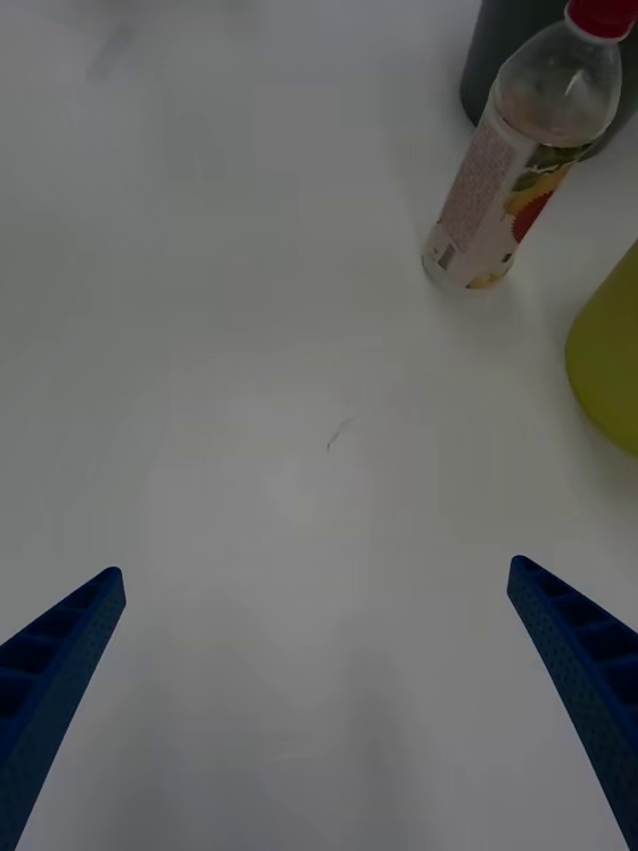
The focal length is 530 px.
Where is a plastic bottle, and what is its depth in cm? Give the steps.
Pixel: (519, 161)
Endpoints: (481, 114), (575, 161)
Span in the image = sqrt((575 - 481)**2 + (161 - 114)**2) = 105 px
Real span ~ 6.1 cm
Distance from the camera = focal length * real span / span in the image = 530 * 6.1 / 105 = 30.8 cm
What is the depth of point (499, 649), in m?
0.320
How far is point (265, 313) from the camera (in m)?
0.378
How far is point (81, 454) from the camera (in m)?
0.323
